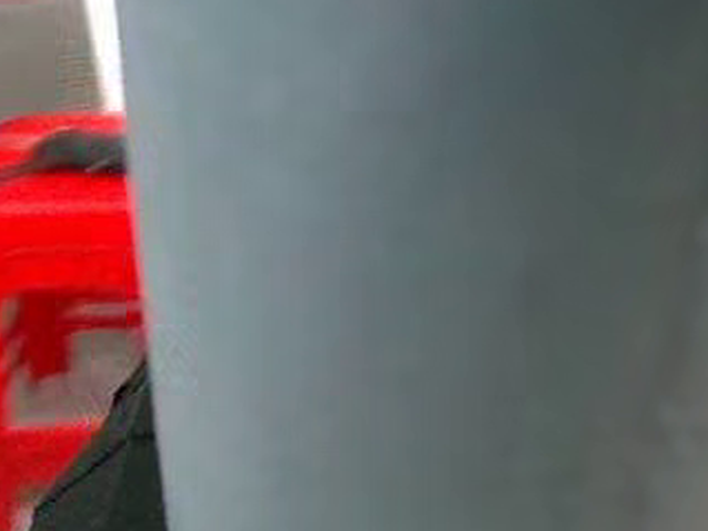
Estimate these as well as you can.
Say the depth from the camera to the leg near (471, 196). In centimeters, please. 4.6 centimeters
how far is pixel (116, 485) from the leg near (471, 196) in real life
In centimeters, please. 4.0 centimeters
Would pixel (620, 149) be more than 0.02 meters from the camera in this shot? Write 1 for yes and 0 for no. 1
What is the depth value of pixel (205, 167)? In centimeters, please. 5.2 centimeters
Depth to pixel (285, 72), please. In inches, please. 1.8 inches
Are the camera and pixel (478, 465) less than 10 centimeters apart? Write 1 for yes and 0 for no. 1
